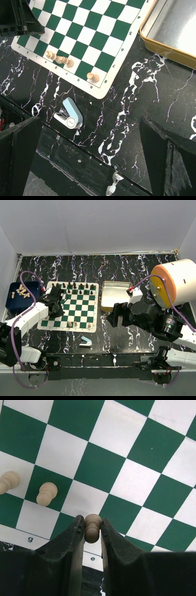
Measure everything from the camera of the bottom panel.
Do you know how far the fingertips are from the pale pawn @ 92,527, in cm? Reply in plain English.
The pale pawn @ 92,527 is 1.8 centimetres away.
